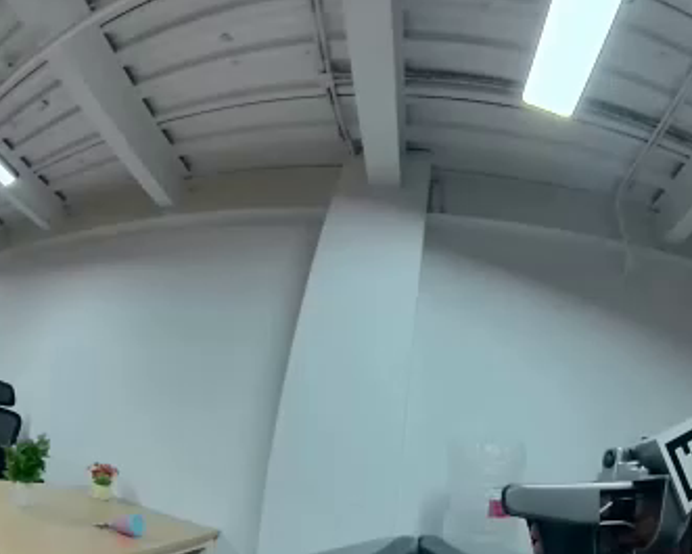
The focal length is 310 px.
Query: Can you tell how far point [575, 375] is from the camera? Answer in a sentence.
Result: The camera's distance to point [575, 375] comes out to 267 cm.
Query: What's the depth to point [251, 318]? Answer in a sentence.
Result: The estimated depth of point [251, 318] from the camera is 392 cm.
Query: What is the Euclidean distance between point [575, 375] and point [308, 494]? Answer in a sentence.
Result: The 3D distance between point [575, 375] and point [308, 494] comes to 299 cm.
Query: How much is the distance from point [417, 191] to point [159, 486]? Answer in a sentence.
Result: The distance separating point [417, 191] and point [159, 486] is roughly 458 cm.
